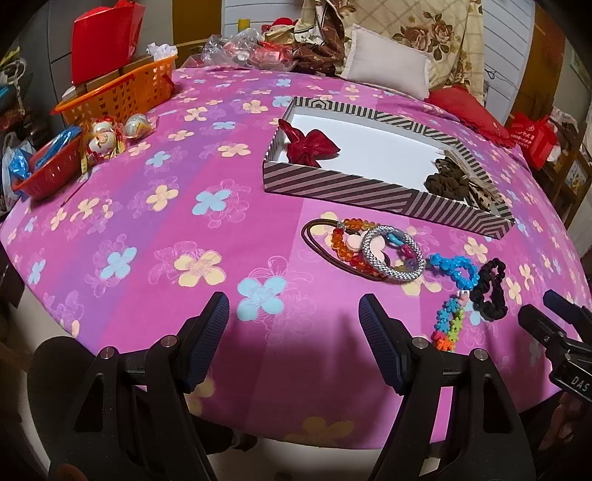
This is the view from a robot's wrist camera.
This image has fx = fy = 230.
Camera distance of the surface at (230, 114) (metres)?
I'd say 0.352 m.

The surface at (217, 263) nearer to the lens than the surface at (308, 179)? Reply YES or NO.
YES

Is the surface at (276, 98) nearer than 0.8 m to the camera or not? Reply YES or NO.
YES

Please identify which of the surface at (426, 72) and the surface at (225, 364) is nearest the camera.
The nearer one is the surface at (225, 364).

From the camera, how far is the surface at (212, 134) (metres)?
Estimated at 0.304 m.

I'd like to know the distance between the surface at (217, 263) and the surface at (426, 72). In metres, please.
About 1.210 m.

